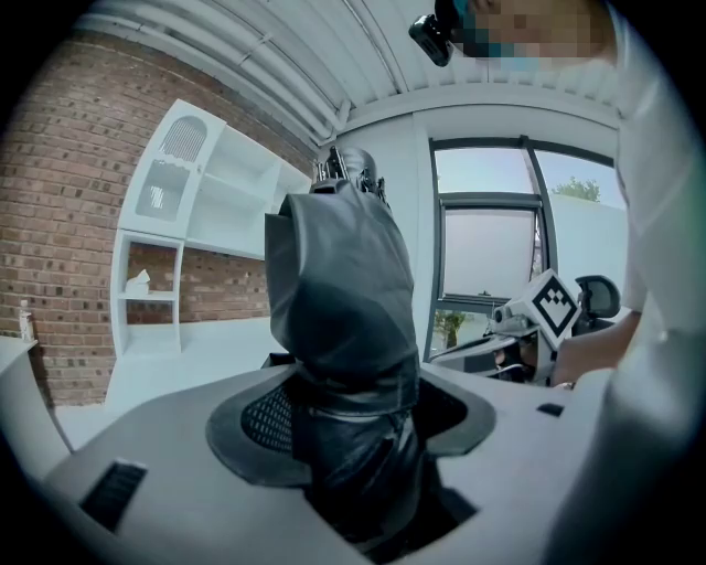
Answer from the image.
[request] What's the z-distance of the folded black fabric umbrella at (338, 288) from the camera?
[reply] approximately 6.9 cm
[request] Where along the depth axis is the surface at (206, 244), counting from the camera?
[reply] approximately 63.6 cm
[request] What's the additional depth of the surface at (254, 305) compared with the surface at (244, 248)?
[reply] approximately 38.2 cm
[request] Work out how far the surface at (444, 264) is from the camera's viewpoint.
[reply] approximately 122.4 cm
